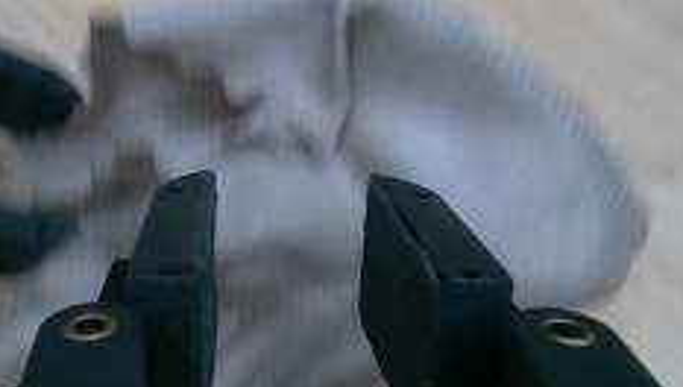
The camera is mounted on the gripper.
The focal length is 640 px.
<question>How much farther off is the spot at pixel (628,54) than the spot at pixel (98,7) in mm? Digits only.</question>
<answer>36</answer>
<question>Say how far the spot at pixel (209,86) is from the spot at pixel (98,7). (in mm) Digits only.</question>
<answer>67</answer>
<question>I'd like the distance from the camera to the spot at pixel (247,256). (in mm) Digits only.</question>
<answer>165</answer>
